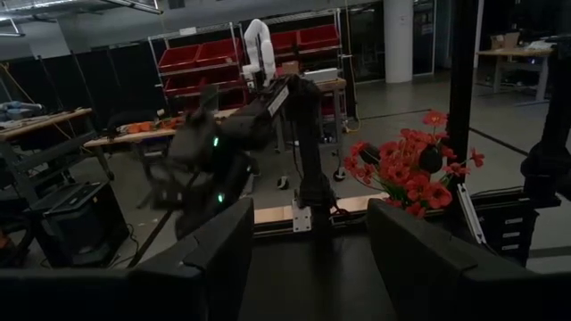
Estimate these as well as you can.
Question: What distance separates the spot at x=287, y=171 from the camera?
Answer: 3.530 m.

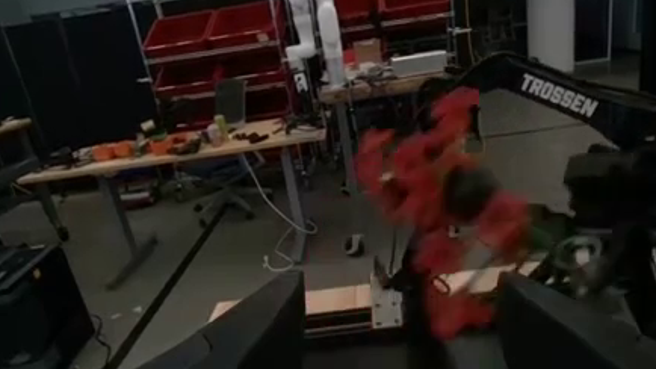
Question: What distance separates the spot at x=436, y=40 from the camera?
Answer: 4.668 m.

